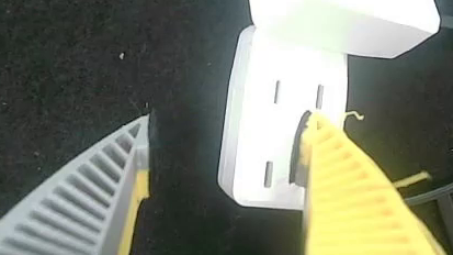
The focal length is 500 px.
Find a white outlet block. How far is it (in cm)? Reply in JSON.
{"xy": [280, 79], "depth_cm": 13.3}
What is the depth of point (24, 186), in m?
0.14
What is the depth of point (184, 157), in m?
0.15
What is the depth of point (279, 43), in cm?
13.3
